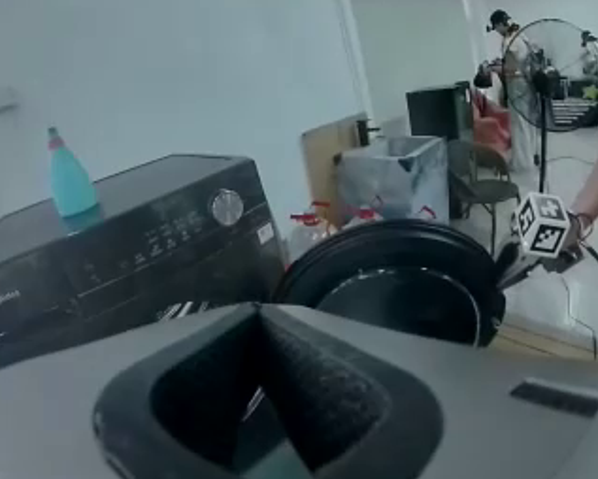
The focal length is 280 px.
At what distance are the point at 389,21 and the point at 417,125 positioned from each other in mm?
1034

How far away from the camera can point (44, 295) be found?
344mm

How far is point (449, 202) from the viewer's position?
2.131 meters

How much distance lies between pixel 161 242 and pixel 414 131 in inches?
93.10

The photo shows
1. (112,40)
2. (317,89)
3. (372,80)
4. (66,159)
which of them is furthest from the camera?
(372,80)

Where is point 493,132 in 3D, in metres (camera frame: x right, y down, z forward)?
(2.093, -0.994, 2.651)

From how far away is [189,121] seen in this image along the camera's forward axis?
116.0 centimetres

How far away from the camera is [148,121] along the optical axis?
104.0cm

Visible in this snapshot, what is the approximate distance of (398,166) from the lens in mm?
1488

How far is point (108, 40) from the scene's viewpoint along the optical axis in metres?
0.807

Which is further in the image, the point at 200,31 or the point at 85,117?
the point at 200,31

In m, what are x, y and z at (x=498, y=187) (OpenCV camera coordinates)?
(1.416, -0.291, 1.845)

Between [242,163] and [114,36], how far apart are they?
0.965 meters

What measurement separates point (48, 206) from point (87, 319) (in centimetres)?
40.5

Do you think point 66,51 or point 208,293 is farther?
point 66,51

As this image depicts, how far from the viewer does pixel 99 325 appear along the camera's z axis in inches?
16.28

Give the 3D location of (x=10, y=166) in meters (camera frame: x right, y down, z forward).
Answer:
(-1.097, -0.208, 0.739)

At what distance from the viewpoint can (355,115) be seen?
1861 millimetres

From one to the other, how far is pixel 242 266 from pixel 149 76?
0.987 metres

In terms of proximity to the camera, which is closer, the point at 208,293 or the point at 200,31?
the point at 208,293

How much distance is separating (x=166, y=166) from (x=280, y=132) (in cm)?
96.0

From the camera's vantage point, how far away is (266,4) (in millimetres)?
1209

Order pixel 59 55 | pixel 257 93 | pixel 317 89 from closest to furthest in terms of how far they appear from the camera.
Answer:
pixel 59 55
pixel 257 93
pixel 317 89
